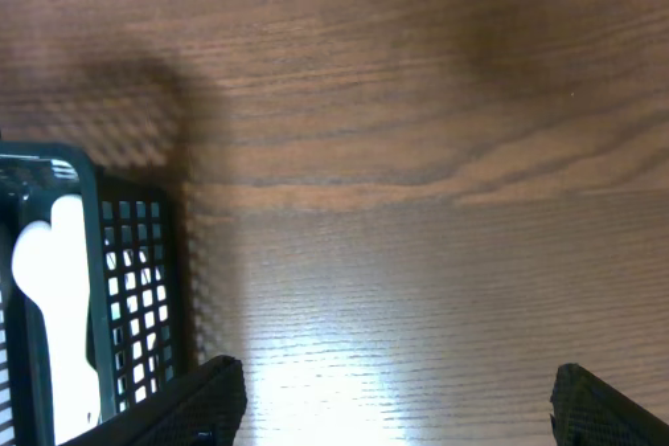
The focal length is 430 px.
How far laterally do the gripper fingers have to travel to be aligned with the black basket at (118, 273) (millimetres)?
left by 134 millimeters
How much do the fingers need to go left or right to get in line with the white plastic utensil handle at (50, 250) (millimetres)?
left by 215 millimeters
Determine the axial distance between the fingertips and the white plastic utensil handle at (50, 250). In millimetres, please.
about 163 millimeters
How much further along its pointing direction must the tool tip go to reach the level of the black basket (millimetres)?
about 106 millimeters
